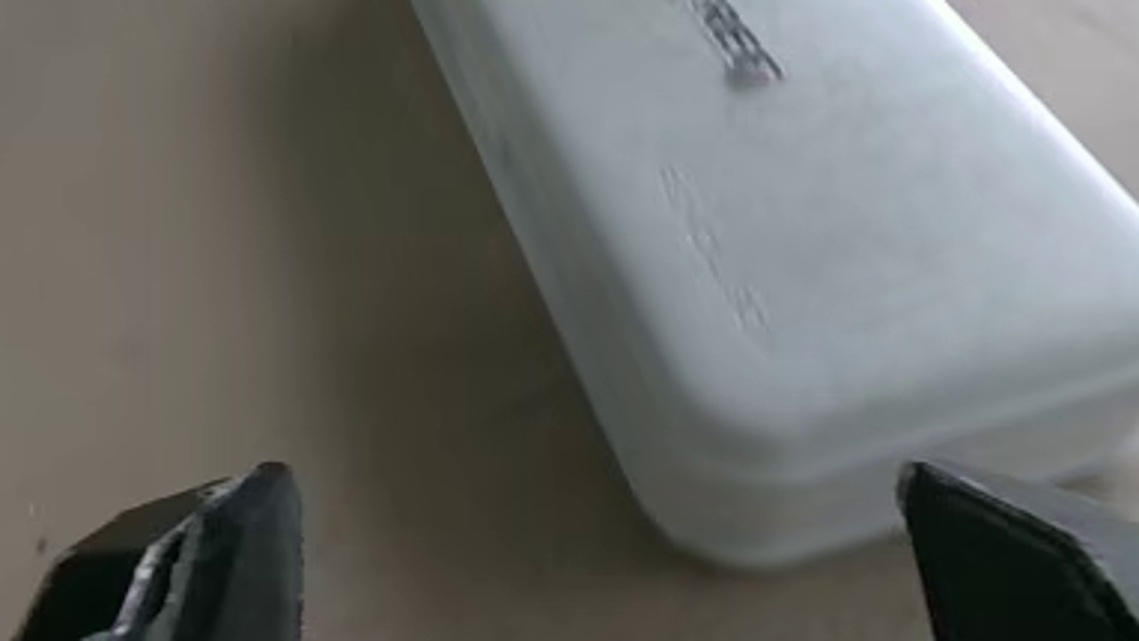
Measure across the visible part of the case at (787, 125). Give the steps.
Actual size ≈ 8.4 cm
Endpoints: (519, 245), (979, 40)
Size in pixels = sqrt((979 - 519)^2 + (245 - 40)^2) = 504 px
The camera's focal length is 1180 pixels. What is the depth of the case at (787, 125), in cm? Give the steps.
Depth = focal length * actual size / size in pixels = 1180 * 8.4 / 504 = 19.7 cm
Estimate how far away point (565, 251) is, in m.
0.191
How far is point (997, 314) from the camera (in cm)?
16.1
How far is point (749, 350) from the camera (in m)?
0.159
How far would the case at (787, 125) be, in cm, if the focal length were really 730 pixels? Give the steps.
Depth = focal length * actual size / size in pixels = 730 * 8.4 / 504 = 12.2 cm
